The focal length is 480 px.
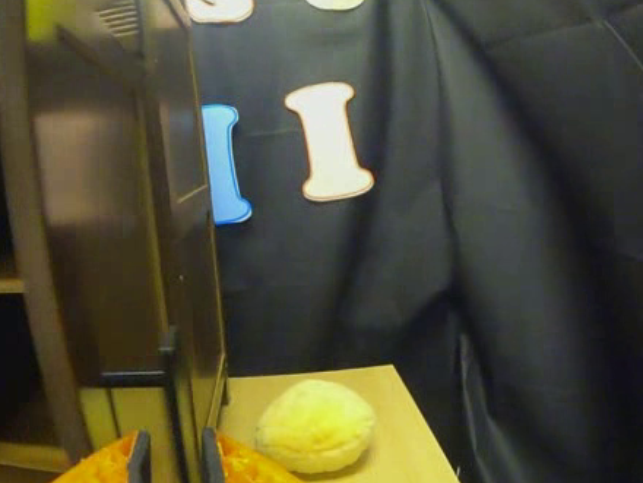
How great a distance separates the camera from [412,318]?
1158mm

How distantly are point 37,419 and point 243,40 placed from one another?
103.7 cm

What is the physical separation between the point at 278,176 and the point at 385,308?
446 millimetres

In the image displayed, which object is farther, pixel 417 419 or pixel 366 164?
pixel 366 164

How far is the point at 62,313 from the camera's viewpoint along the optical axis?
137 mm

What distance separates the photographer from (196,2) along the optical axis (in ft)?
3.36

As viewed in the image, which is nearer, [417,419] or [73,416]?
[73,416]

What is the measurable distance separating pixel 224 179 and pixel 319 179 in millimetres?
227

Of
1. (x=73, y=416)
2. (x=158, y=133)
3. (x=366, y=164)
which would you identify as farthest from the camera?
(x=366, y=164)

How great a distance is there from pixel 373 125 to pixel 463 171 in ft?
0.83

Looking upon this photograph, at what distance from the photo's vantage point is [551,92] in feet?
2.40

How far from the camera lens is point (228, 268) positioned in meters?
1.09

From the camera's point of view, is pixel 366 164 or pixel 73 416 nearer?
pixel 73 416

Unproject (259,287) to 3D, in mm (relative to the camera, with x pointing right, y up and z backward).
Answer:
(-145, -124, -1108)

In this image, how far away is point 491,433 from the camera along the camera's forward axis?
96.5 cm

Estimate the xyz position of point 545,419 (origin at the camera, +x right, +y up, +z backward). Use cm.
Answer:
(51.2, -40.9, -86.0)

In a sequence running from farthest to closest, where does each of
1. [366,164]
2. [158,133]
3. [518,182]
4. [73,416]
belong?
[366,164] → [518,182] → [158,133] → [73,416]

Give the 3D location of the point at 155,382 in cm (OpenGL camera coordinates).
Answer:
(-6.6, -6.8, -17.9)

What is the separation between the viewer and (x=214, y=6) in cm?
103.8

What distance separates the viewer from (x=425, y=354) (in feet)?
3.85

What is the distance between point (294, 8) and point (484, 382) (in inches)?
44.29

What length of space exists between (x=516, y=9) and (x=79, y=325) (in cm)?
92.7

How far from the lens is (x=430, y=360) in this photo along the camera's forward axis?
46.29 inches
